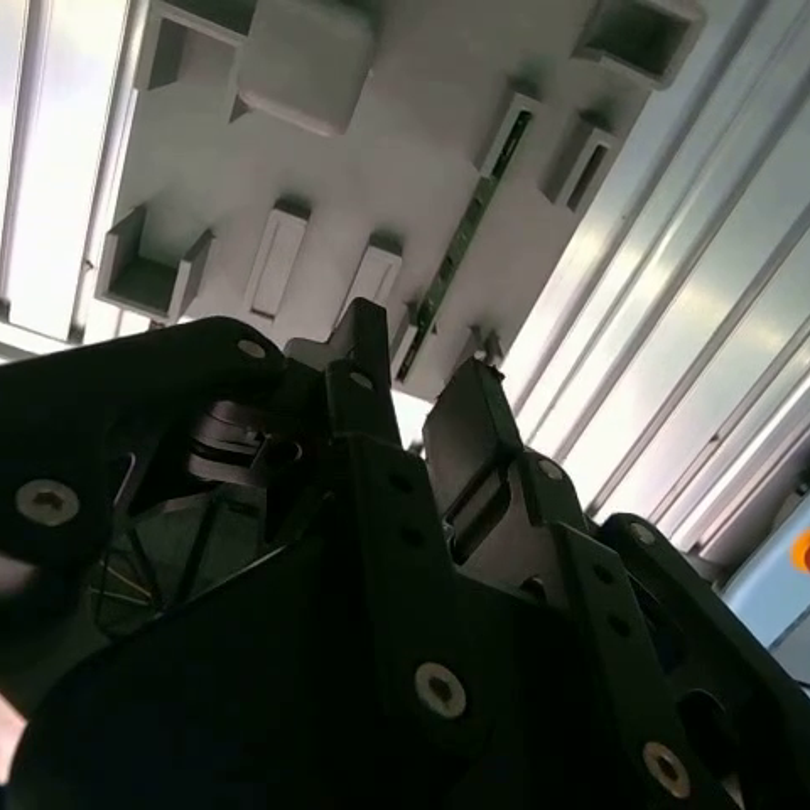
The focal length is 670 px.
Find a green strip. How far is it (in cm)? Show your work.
Position in the image: (488, 184)
Endpoints: (397, 376), (522, 112)
Span in pixels = √((522 − 397)² + (376 − 112)²) = 292 px
True span ≈ 13.1 cm
Depth = focal length × true span ÷ span in pixels = 670 × 13.1 ÷ 292 = 30.1 cm
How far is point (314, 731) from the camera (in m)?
0.063
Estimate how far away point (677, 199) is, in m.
0.317
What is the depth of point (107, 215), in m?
0.326
